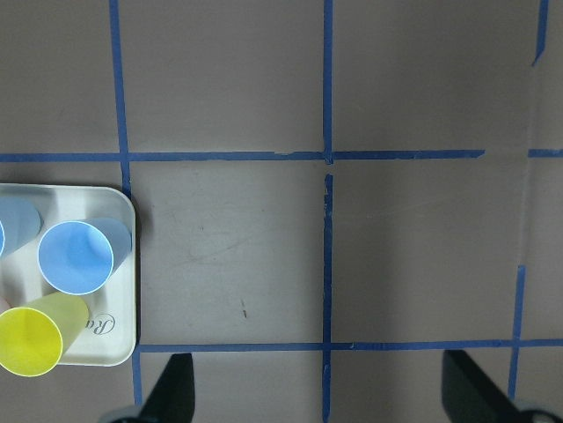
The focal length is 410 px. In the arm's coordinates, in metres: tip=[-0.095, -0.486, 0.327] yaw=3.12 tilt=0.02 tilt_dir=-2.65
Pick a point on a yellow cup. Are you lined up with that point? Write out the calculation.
Yellow cup: at (40, 330)
Spot straight below the gripper: (291, 232)
Gap right in the picture ≈ -0.295 m
Gap up in the picture ≈ -0.102 m
Picture right, in the arm's axes = (cos(yaw), sin(yaw)) = (cos(3.12), sin(3.12)) = (-1.000, 0.022)
Picture up, in the arm's axes = (-sin(yaw), cos(yaw)) = (-0.022, -1.000)
Move = gap right × picture right + gap up × picture up = -0.295 × (-1.000, 0.022) + (-0.102) × (-0.022, -1.000) = (0.297, 0.096) m
Goal = tip + move = (-0.095, -0.486) + (0.297, 0.096) = (0.202, -0.390) m
Distance to move = √(0.297² + 0.096²) = 0.312 m
Lined up (within 0.02 m)? 0.312 ≥ 0.02, so no
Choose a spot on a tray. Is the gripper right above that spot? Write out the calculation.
Tray: at (106, 343)
Spot straight below the gripper: (291, 232)
Gap right in the picture ≈ -0.233 m
Gap up in the picture ≈ -0.134 m
Picture right, in the arm's axes = (cos(yaw), sin(yaw)) = (cos(3.12), sin(3.12)) = (-1.000, 0.022)
Picture up, in the arm's axes = (-sin(yaw), cos(yaw)) = (-0.022, -1.000)
Move = gap right × picture right + gap up × picture up = -0.233 × (-1.000, 0.022) + (-0.134) × (-0.022, -1.000) = (0.236, 0.129) m
Goal = tip + move = (-0.095, -0.486) + (0.236, 0.129) = (0.141, -0.357) m
Distance to move = √(0.236² + 0.129²) = 0.269 m
Lined up (within 0.02 m)? 0.269 ≥ 0.02, so no
